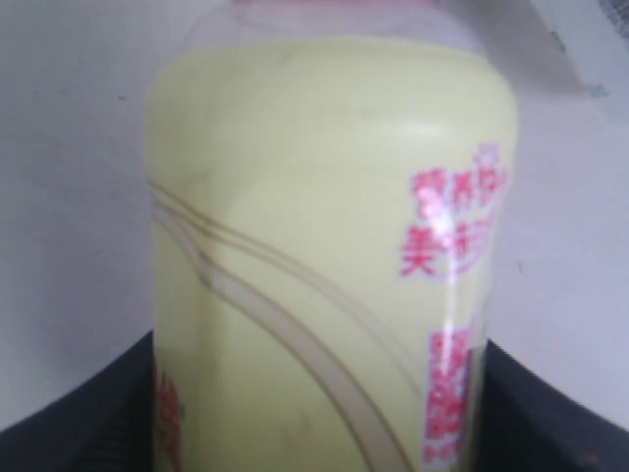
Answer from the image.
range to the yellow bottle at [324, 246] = 7.0 cm
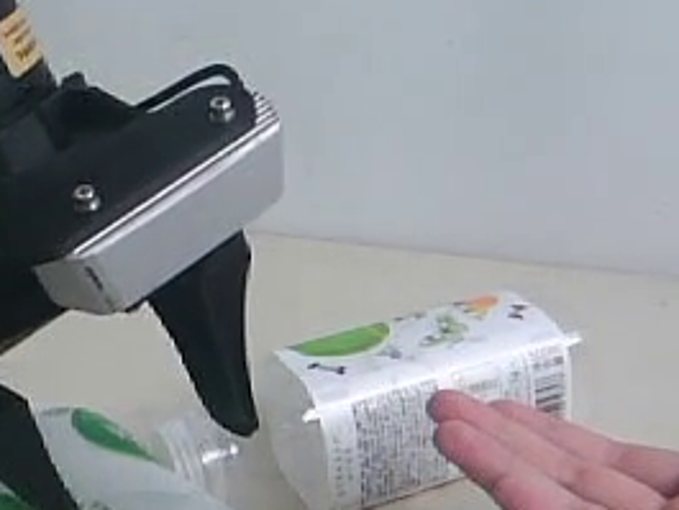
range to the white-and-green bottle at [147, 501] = 42.7 cm
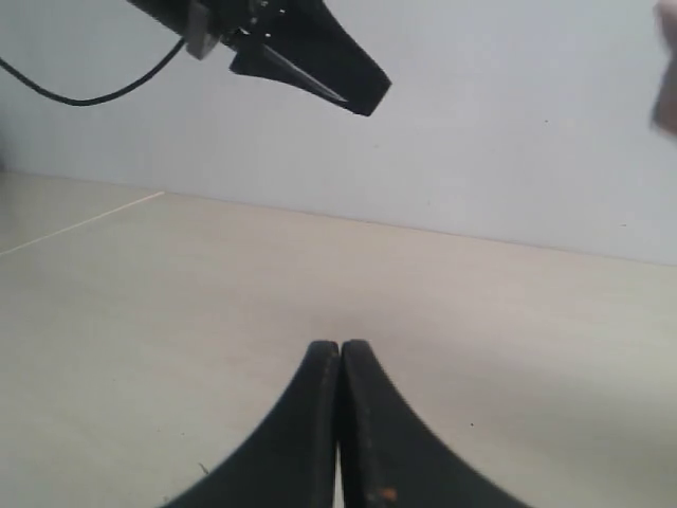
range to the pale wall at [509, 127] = 66.4 cm
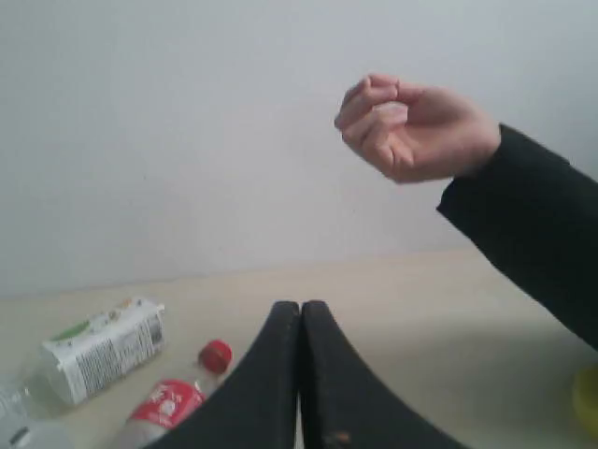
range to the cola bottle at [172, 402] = 37.2 cm
